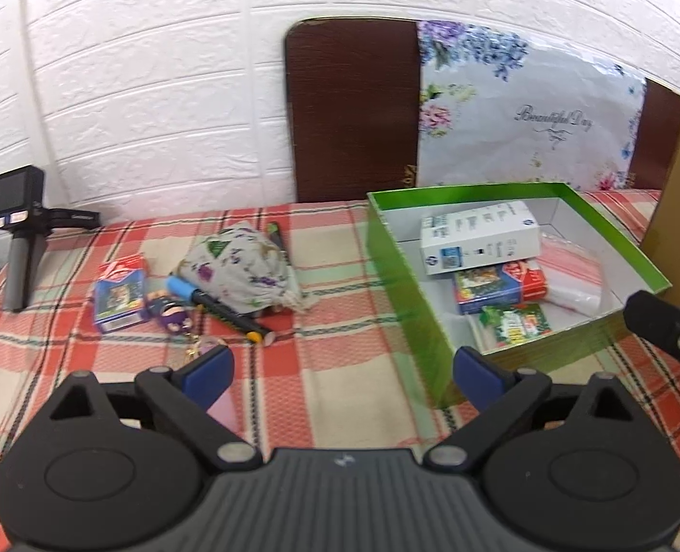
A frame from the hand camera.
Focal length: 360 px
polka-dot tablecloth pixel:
polka-dot tablecloth not found
can see the plaid tablecloth:
yes
